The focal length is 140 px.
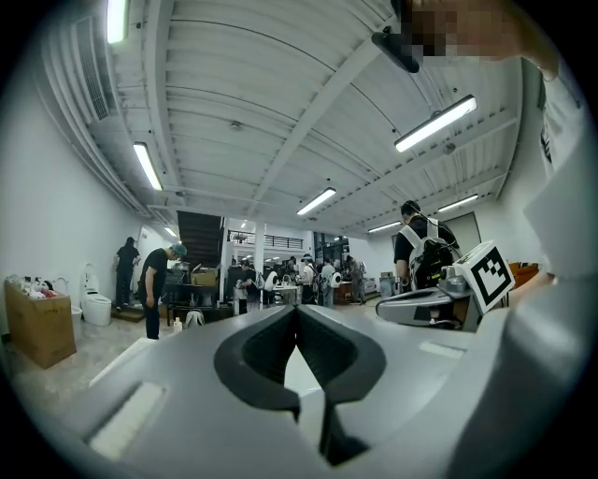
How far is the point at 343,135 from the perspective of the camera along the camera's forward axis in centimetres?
168.0

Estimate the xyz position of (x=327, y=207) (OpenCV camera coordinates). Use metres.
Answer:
(0.853, -0.885, 3.896)

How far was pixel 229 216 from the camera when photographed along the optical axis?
12.387ft

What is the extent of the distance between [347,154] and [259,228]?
3.005m

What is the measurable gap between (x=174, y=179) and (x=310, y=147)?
2496 mm

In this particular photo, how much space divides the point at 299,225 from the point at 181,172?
3.558 meters

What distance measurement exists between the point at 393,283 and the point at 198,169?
24.213 ft

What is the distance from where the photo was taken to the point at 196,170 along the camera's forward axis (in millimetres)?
2182

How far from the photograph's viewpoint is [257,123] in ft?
4.905

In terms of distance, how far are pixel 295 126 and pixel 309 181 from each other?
1.313 metres

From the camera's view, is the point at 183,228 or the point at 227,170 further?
the point at 183,228

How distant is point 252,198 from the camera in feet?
10.898

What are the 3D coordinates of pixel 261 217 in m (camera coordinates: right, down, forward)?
(-1.105, -0.634, 4.182)

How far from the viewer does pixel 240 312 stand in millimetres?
2768

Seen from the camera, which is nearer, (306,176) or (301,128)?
(301,128)

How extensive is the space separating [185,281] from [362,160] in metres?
4.754

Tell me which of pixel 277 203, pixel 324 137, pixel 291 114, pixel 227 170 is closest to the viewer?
pixel 291 114

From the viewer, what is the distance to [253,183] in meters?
2.783

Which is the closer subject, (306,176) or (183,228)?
(306,176)

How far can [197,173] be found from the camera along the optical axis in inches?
88.54

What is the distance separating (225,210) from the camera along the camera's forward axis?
12.413 feet

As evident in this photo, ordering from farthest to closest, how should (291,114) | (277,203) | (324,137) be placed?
(277,203) → (324,137) → (291,114)

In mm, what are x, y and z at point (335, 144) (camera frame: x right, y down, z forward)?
(579, -1414, 1853)
